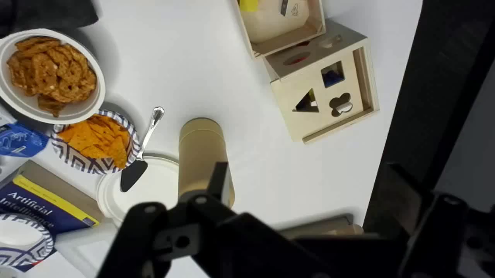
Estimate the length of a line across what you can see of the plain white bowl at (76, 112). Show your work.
Actual span ≈ 14.8 cm
Edge pixels: (52, 31), (52, 123)
Span in pixels = 123 - 31 = 92 px
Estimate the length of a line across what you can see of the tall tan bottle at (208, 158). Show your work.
Actual span ≈ 8.7 cm
Edge pixels: (179, 158), (227, 158)
Span in pixels = 227 - 179 = 48 px
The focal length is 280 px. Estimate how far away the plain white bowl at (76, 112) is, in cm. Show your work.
Distance = focal length × actual span / span in pixels = 280 × 14.8 / 92 = 45.0 cm
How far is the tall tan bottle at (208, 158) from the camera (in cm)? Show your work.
Distance = focal length × actual span / span in pixels = 280 × 8.7 / 48 = 50.8 cm
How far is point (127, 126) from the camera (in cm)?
55.0
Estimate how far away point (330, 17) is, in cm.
52.2
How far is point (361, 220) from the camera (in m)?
0.90
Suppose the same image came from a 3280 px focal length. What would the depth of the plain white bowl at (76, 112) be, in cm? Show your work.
Distance = focal length × actual span / span in pixels = 3280 × 14.8 / 92 = 527.7 cm
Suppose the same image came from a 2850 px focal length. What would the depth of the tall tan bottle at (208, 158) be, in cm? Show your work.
Distance = focal length × actual span / span in pixels = 2850 × 8.7 / 48 = 516.6 cm
